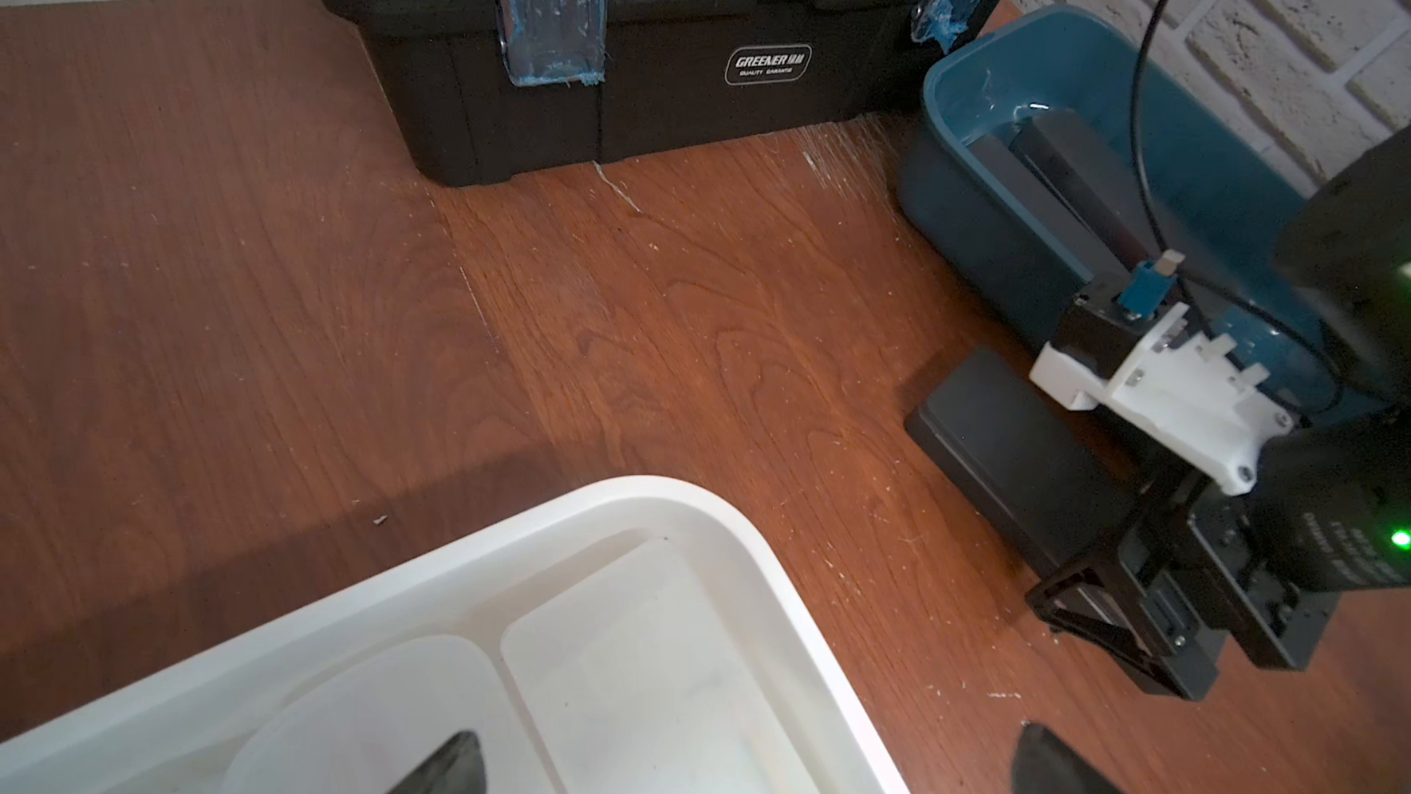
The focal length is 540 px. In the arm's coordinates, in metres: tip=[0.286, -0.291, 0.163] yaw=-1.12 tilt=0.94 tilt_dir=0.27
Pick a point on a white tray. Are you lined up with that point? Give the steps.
White tray: pixel (745, 527)
Going straight down, the gripper lands at: (682, 733)
Error right in the picture ≈ 0.017 m
Error up in the picture ≈ 0.063 m
Picture right, in the arm's axes = (cos(yaw), sin(yaw)) = (cos(-1.12), sin(-1.12)) = (0.436, -0.900)
Picture up, in the arm's axes = (-sin(yaw), cos(yaw)) = (0.900, 0.436)
Move = error right × picture right + error up × picture up = 0.017 × (0.436, -0.900) + 0.063 × (0.900, 0.436) = (0.064, 0.012) m
Goal = tip + move = (0.286, -0.291) + (0.064, 0.012) = (0.350, -0.279) m
Distance to move = √(0.064² + 0.012²) = 0.065 m
Lined up (within 0.02 m)? 0.065 ≥ 0.02, so no
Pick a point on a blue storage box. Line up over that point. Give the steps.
Blue storage box: pixel (955, 70)
Going straight down, the gripper lands at: (682, 733)
Error right in the picture ≈ 0.153 m
Error up in the picture ≈ 0.355 m
Picture right, in the arm's axes = (cos(yaw), sin(yaw)) = (cos(-1.12), sin(-1.12)) = (0.436, -0.900)
Picture up, in the arm's axes = (-sin(yaw), cos(yaw)) = (0.900, 0.436)
Move = error right × picture right + error up × picture up = 0.153 × (0.436, -0.900) + 0.355 × (0.900, 0.436) = (0.386, 0.017) m
Goal = tip + move = (0.286, -0.291) + (0.386, 0.017) = (0.672, -0.274) m
Distance to move = √(0.386² + 0.017²) = 0.386 m
Lined up already (within 0.02 m)? 0.386 ≥ 0.02, so no
